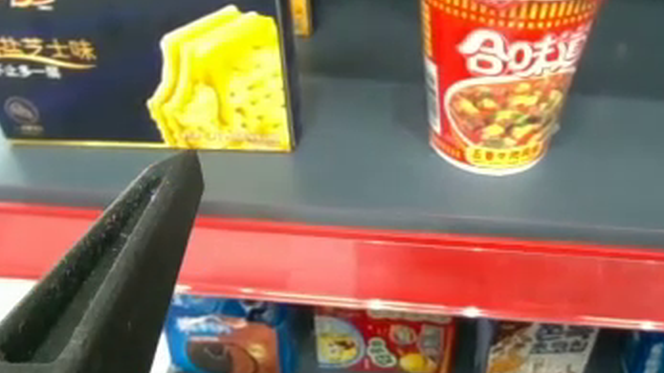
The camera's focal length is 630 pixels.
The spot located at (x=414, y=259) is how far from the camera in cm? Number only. 29.0
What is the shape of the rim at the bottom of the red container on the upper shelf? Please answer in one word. Round
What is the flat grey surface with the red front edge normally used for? Holding and displaying goods
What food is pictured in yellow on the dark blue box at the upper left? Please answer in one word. Crackers
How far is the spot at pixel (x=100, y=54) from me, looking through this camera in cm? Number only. 30.5
